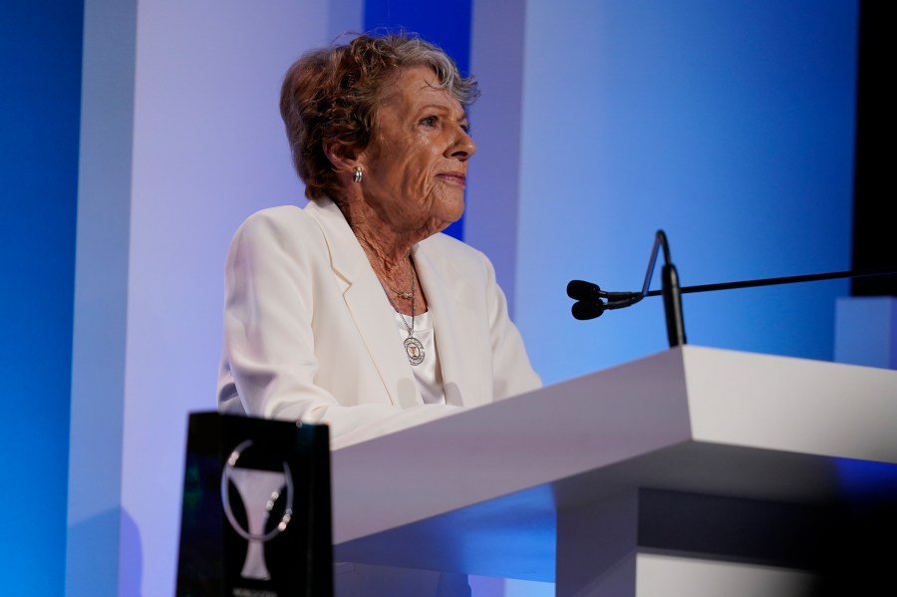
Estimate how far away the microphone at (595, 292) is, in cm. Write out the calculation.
Edge pixels: (567, 283), (639, 295)
Physical size across the view ≈ 7.5 cm
Size in the image = √((639 - 567)² + (295 - 283)²) = 73 px
Focal length ≈ 4750 px
Depth = focal length · physical size / size in the image = 4750 · 7.5 / 73 = 488.0 cm
